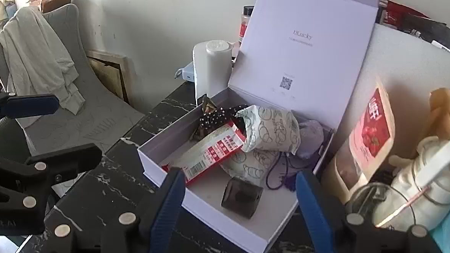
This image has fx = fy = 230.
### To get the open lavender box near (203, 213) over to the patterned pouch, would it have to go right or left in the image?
right

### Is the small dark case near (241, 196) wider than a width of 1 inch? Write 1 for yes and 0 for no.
1

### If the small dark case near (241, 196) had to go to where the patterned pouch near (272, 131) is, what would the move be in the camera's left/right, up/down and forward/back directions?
1.7 inches to the right, 3.4 inches up, 1.2 inches forward

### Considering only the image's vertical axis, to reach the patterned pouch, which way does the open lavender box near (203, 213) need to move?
up

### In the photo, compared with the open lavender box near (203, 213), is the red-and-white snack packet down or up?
up

